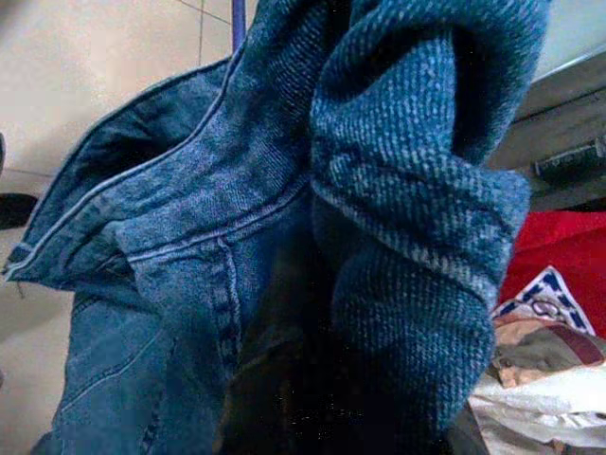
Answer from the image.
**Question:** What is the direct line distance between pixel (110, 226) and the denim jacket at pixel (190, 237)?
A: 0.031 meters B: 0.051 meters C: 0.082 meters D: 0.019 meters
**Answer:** A

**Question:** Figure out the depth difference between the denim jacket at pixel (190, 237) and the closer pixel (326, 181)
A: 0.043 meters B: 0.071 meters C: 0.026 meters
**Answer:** A

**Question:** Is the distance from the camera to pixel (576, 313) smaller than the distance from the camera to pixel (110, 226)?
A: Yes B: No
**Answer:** B

